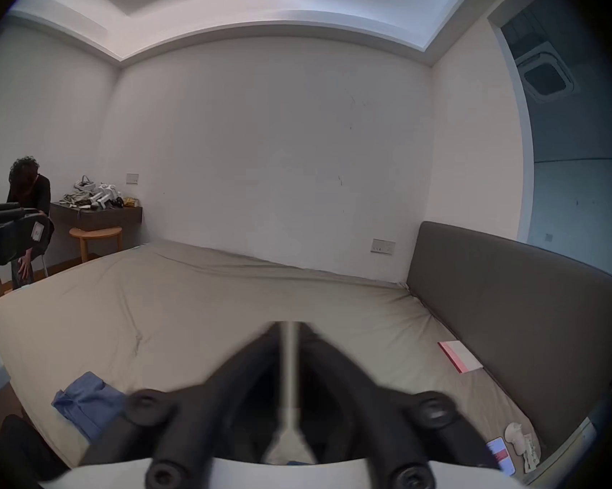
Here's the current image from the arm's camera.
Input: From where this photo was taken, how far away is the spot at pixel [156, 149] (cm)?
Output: 130.2 cm
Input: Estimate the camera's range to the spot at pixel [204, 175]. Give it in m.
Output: 1.347 m
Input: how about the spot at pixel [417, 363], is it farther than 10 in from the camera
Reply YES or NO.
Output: YES
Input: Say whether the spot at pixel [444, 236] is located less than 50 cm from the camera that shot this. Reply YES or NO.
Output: NO
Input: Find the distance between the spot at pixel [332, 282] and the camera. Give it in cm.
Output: 129.5 cm
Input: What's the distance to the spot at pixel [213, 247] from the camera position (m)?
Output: 1.455 m
